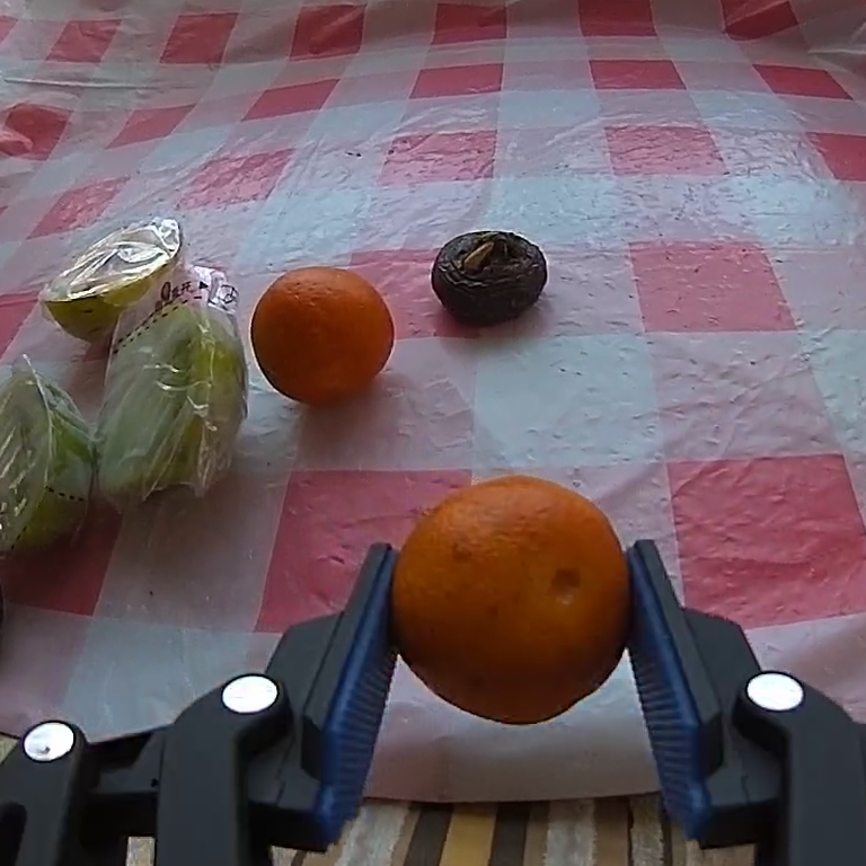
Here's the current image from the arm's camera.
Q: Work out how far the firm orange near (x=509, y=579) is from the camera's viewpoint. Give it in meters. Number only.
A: 0.099
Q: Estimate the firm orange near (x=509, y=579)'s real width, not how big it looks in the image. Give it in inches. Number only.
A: 1.5
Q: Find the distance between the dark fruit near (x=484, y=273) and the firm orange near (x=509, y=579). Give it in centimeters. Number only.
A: 15.3
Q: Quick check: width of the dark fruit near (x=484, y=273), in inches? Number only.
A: 1.6
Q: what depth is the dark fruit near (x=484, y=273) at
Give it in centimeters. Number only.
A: 23.6
